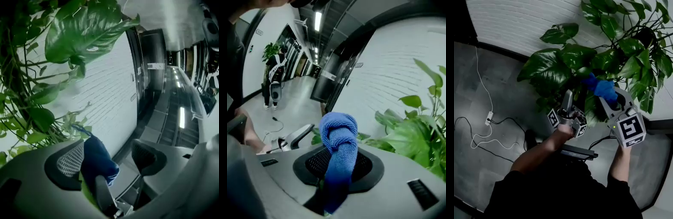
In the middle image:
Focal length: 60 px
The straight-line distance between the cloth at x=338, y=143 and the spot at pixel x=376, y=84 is 0.99 m.
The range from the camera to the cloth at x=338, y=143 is 0.07 m.
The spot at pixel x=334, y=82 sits 3.39 m from the camera.
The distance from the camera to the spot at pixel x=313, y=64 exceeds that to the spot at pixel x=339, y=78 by 2.04 m.
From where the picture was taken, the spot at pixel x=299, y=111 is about 2.44 m away.
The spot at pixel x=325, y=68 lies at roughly 2.95 m from the camera.
